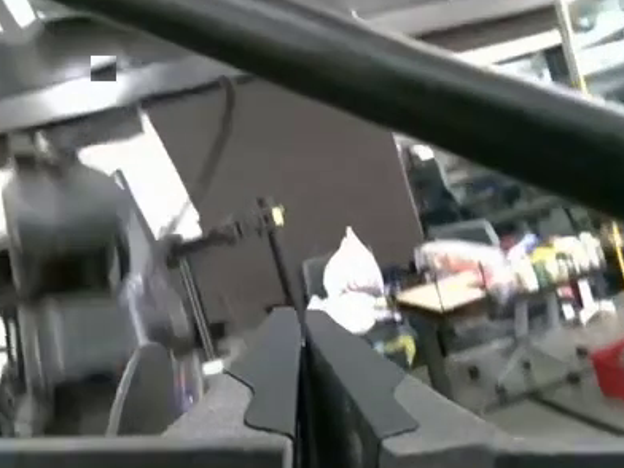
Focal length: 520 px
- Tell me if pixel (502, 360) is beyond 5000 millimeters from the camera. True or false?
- false
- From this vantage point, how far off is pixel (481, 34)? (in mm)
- It's roughly 3740 millimeters from the lens.
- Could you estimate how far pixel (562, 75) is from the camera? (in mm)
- The camera is 3931 millimeters from pixel (562, 75).
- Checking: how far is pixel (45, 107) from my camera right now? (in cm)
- Maybe 292.7 centimeters.
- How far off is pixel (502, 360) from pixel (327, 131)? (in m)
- Around 1.820 meters, point to point.
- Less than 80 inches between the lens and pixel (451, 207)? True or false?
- false
